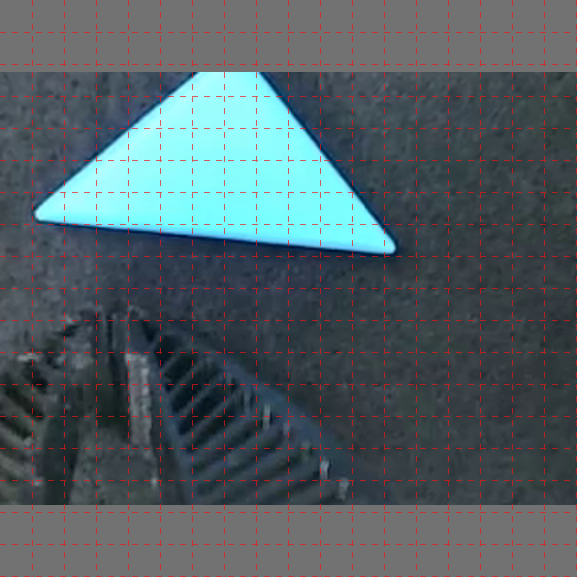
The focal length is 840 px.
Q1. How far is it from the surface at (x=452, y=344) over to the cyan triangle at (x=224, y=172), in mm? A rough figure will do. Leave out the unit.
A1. 44

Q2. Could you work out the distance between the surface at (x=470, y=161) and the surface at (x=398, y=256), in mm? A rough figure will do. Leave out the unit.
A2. 16

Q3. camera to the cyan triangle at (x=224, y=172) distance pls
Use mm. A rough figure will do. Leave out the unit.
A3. 107

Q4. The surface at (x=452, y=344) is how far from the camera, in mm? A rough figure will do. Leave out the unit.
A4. 128

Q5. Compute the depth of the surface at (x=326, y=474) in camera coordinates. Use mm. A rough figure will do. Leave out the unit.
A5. 96

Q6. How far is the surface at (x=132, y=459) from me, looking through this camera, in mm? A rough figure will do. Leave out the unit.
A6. 129

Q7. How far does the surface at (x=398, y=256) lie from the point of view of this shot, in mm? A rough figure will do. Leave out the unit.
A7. 123

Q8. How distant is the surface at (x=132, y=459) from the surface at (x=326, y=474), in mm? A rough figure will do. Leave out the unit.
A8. 43

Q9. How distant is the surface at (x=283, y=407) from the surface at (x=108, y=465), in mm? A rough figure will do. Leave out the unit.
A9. 37

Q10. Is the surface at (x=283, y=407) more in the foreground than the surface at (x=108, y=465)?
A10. Yes.

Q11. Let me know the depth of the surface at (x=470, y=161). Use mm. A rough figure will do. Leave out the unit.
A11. 120

